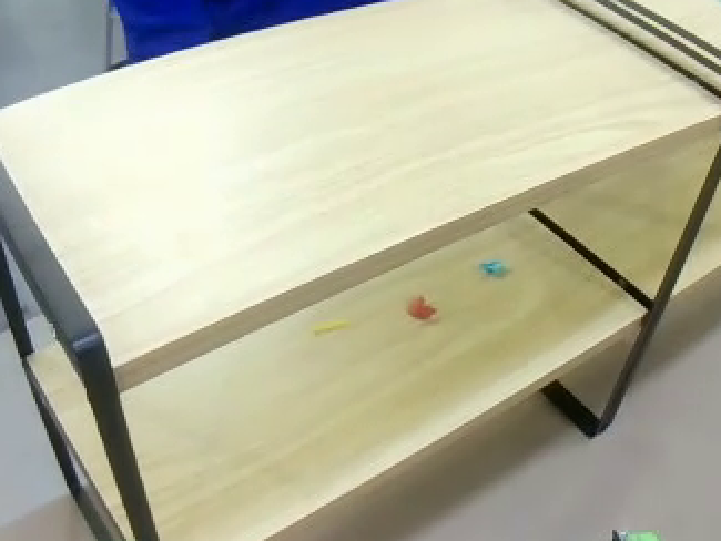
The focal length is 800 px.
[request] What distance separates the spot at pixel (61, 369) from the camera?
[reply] Approximately 0.493 metres.
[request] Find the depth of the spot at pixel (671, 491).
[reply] Approximately 0.648 metres.
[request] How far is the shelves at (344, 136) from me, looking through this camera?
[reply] Approximately 0.391 metres.
